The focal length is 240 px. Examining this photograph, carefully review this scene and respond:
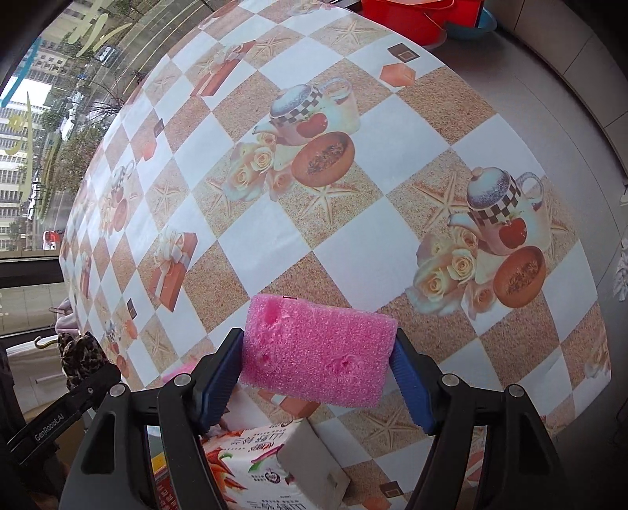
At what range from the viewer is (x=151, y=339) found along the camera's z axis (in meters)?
0.247

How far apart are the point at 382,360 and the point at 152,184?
30.1 cm

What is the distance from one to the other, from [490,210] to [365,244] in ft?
0.326

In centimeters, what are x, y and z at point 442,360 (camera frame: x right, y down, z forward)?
(9.4, 6.9, 15.4)

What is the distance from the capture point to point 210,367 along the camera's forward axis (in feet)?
0.272

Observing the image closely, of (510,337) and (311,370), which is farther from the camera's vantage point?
(510,337)

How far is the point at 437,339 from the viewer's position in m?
0.155

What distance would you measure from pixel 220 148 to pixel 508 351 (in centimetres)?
30.8

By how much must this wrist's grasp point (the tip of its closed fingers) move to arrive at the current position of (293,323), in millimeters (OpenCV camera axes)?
(-12, -12, -23)

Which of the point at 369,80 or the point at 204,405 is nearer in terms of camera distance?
the point at 204,405

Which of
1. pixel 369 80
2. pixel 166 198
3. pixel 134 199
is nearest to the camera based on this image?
pixel 369 80

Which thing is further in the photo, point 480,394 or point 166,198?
point 166,198

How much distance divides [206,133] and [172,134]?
0.215ft

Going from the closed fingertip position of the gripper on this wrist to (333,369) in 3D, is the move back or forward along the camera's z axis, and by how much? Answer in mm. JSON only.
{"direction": "back", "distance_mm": 27}

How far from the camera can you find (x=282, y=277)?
0.187 meters

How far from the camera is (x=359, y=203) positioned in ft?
0.549

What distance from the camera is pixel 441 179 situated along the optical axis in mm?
148

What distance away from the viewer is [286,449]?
145 mm

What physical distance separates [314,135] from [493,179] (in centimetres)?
14.4

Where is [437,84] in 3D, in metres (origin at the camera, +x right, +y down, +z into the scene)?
(0.100, -0.153, 0.139)

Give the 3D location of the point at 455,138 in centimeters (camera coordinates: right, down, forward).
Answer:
(10.4, -9.8, 14.1)

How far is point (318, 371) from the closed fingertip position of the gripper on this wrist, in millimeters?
28

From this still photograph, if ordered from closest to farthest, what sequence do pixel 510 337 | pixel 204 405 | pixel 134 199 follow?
pixel 204 405
pixel 510 337
pixel 134 199

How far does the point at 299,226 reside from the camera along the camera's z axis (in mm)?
181

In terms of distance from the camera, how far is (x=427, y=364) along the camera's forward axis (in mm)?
85

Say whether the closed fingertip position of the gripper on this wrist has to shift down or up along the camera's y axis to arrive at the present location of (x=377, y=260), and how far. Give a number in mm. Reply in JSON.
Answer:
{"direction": "up", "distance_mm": 42}

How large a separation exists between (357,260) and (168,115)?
0.299 m
